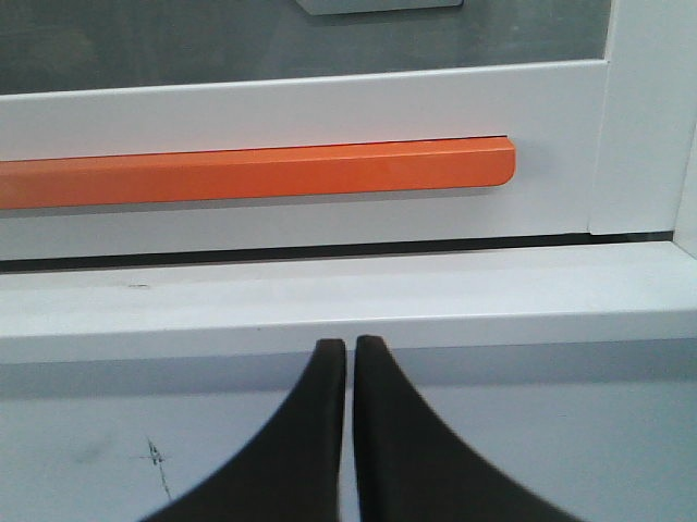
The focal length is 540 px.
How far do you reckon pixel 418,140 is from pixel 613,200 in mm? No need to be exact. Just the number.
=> 122
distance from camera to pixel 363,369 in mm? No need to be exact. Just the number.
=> 100
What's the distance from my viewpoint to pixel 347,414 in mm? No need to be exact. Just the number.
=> 111
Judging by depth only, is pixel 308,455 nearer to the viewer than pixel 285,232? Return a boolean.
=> True
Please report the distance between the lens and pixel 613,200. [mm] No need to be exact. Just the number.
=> 324
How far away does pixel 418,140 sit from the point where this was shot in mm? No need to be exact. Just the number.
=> 316
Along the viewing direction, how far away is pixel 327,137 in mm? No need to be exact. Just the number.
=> 313
